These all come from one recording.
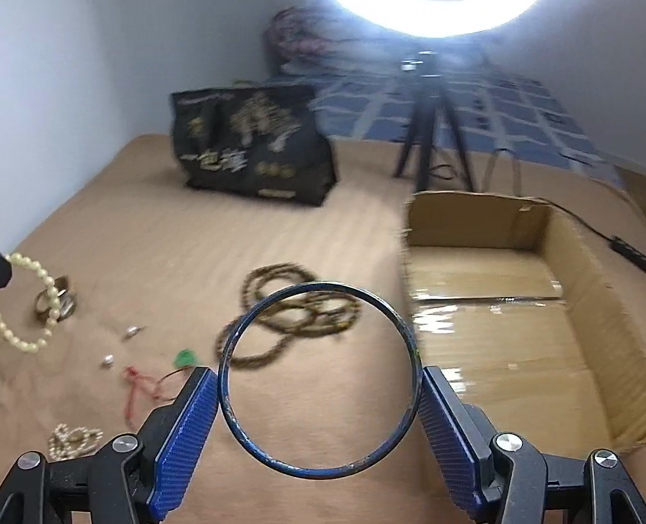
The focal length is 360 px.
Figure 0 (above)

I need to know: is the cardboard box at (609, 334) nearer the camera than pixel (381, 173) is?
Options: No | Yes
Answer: Yes
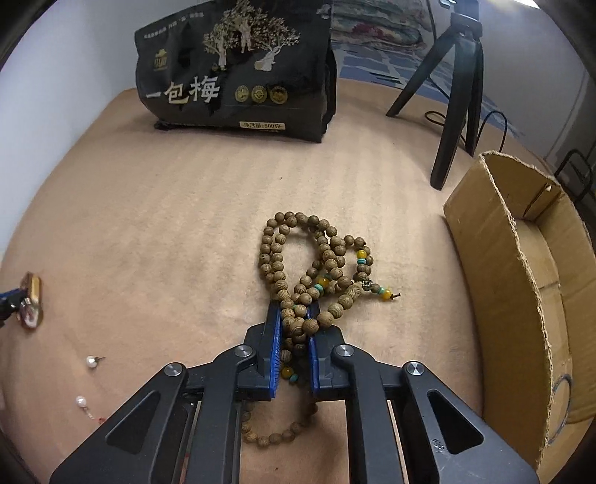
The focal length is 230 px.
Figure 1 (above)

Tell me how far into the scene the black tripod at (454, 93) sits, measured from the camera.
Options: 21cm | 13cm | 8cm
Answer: 13cm
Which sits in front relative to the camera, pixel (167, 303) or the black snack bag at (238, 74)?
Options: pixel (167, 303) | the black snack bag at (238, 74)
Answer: pixel (167, 303)
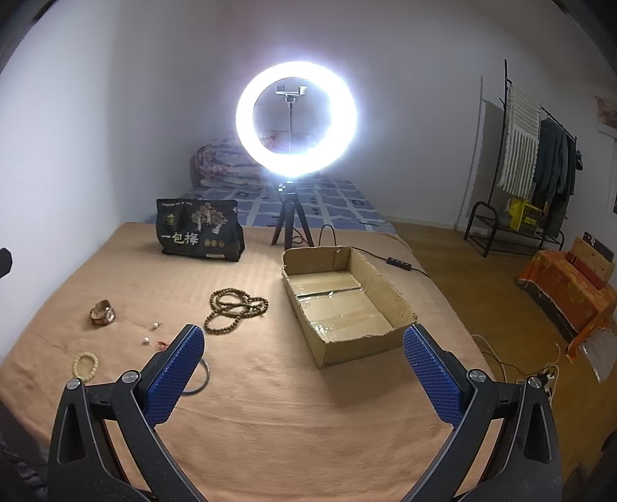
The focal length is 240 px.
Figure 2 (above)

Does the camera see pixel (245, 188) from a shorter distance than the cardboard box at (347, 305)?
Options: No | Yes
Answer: No
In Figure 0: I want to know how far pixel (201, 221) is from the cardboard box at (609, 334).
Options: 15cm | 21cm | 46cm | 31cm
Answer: 46cm
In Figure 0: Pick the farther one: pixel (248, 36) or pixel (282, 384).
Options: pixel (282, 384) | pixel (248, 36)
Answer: pixel (248, 36)
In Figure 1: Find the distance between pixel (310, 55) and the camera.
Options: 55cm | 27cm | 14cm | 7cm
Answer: 14cm
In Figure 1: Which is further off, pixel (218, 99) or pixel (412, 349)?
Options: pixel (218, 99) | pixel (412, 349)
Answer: pixel (218, 99)
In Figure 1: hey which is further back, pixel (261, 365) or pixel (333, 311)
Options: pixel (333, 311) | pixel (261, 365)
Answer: pixel (333, 311)
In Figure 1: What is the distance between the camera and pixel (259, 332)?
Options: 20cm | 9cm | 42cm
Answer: 9cm
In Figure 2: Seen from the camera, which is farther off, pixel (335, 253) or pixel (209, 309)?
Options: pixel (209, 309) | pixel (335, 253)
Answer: pixel (335, 253)
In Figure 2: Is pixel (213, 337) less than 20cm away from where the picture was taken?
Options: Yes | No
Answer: No
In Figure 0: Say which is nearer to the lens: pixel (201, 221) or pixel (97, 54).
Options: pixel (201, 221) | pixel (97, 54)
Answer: pixel (201, 221)
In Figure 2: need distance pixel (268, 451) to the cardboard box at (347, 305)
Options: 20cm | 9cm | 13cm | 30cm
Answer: 30cm
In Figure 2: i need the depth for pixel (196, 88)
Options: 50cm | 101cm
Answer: 101cm
